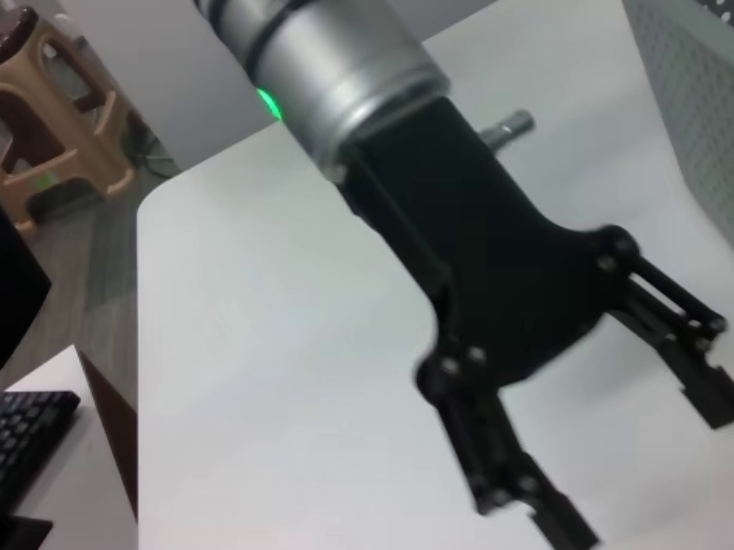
**Given 51 centimeters, is the point at (31, 423) nearer the camera than that? Answer yes or no.**
no

**Please report the distance between the lens and the point at (338, 285).**
About 57 centimeters.

**Nearer to camera: the point at (276, 145), or the point at (55, 185)?**
It looks like the point at (276, 145) is nearer.

**How much greater is the camera distance to the point at (50, 118) than to the point at (120, 76)?**
About 159 centimeters further away.

